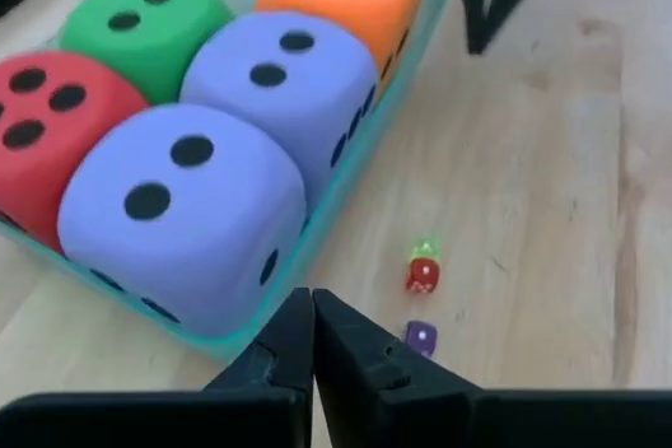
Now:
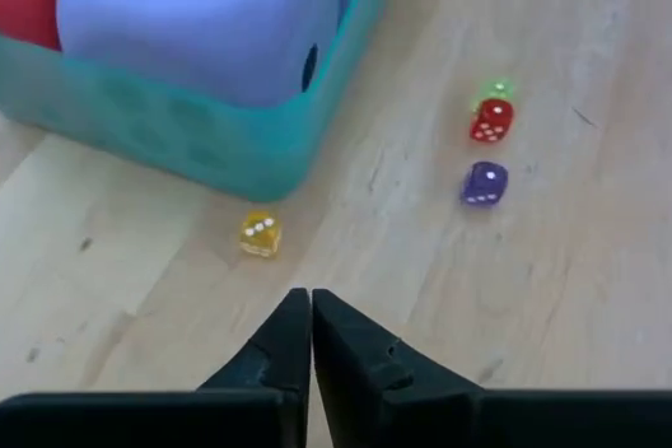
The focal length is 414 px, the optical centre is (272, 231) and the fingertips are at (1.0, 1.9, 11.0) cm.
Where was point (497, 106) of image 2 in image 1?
[425, 266]
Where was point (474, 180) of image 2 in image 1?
[408, 339]
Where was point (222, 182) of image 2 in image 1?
[193, 344]
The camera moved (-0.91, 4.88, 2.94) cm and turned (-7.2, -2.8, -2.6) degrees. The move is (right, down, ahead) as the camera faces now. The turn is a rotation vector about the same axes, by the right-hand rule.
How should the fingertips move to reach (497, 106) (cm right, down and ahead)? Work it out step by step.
In image 1: (425, 266)
Lens distortion: small
With the camera's turn undone = (425, 266) rotated by (7.2, 2.8, 2.6) degrees = (447, 222)
Disparity in y = 222 - 106 = 116 px
Pixels from centre = 222 - 231 = -9 px
Depth = (focal length · move down - pixels from centre · move ahead) / disparity = (414 · 4.88 - (-9) · 2.94) / 116 = (2020.32 - (-26.46)) / 116 = 2046.78 / 116 = 17.6 cm
Right of the camera = (x - centre x) · depth / focal length = (497 - 272) · 17.6 / 414 = 9.6 cm
Down from the camera = (y - centre y) · depth / focal length = (106 - 231) · 17.6 / 414 = -5.3 cm
Offset = (right, down, depth) - fingertips = (9.6, -5.3, 17.6) - (1.0, 1.9, 11.0) = (8.6, -7.2, 6.6) cm
If I closed now, would that point be between the fingertips? no
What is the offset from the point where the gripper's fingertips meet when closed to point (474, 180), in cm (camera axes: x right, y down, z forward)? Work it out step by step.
In image 1: (408, 339)
Lens distortion: small
With the camera's turn undone = (408, 339) rotated by (7.2, 2.8, 2.6) degrees = (423, 293)
Disparity in y = 293 - 180 = 113 px
Pixels from centre = 293 - 231 = 62 px
Depth = (focal length · move down - pixels from centre · move ahead) / disparity = (414 · 4.88 - 62 · 2.94) / 113 = (2020.32 - 182.28) / 113 = 1838.04 / 113 = 16.3 cm
Right of the camera = (x - centre x) · depth / focal length = (474 - 272) · 16.3 / 414 = 8.0 cm
Down from the camera = (y - centre y) · depth / focal length = (180 - 231) · 16.3 / 414 = -2.0 cm
Offset = (right, down, depth) - fingertips = (8.0, -2.0, 16.3) - (1.0, 1.9, 11.0) = (7.0, -3.9, 5.3) cm
If I closed now, would that point be between the fingertips? no
